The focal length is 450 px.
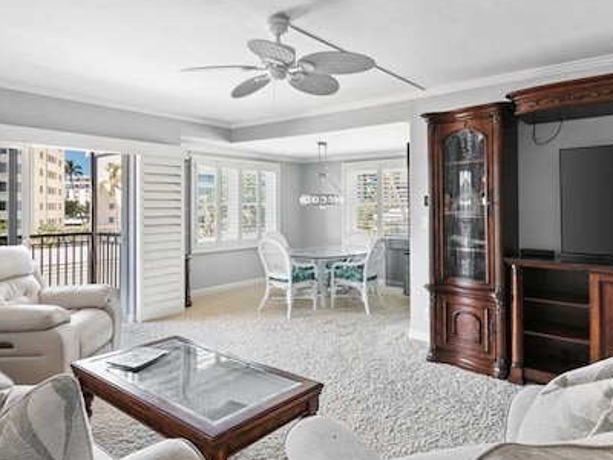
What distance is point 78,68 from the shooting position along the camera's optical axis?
3255 mm

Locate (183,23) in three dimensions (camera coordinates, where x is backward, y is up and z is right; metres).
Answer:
(-2.50, 1.22, -0.73)

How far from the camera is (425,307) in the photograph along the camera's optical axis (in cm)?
434

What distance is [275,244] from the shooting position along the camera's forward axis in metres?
5.29

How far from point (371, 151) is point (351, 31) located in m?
4.02

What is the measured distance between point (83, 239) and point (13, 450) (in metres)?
5.03

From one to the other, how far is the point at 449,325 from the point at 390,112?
6.73 ft

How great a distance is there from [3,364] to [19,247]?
1.10 metres

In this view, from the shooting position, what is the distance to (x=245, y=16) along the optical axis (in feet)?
7.86

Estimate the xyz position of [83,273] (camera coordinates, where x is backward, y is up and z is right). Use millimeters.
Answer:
(-5764, -574, -2976)

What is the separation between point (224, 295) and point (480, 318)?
11.9ft

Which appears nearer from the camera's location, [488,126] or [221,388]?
[221,388]

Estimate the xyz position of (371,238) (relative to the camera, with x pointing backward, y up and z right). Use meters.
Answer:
(-6.55, -0.10, 0.91)

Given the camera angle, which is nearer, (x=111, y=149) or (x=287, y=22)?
(x=287, y=22)

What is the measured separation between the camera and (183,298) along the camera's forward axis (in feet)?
17.2

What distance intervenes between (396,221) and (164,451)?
600 centimetres

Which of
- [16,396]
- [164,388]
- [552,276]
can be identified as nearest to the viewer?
[16,396]

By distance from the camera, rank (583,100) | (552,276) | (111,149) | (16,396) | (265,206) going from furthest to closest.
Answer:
(265,206), (111,149), (552,276), (583,100), (16,396)

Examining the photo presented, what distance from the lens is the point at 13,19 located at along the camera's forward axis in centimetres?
235

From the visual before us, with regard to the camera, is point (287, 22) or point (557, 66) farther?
point (557, 66)

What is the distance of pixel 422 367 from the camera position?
3720mm

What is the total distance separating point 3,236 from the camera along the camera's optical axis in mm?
4115

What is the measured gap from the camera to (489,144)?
11.6 feet
